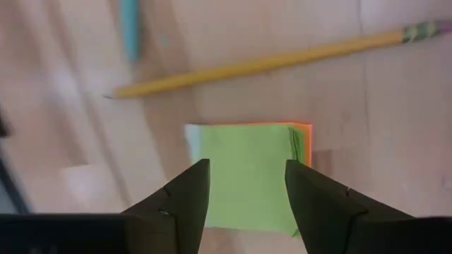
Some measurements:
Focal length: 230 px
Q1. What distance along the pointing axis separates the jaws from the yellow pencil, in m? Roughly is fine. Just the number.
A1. 0.03

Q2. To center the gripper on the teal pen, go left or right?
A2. left

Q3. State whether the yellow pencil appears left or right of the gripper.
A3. right

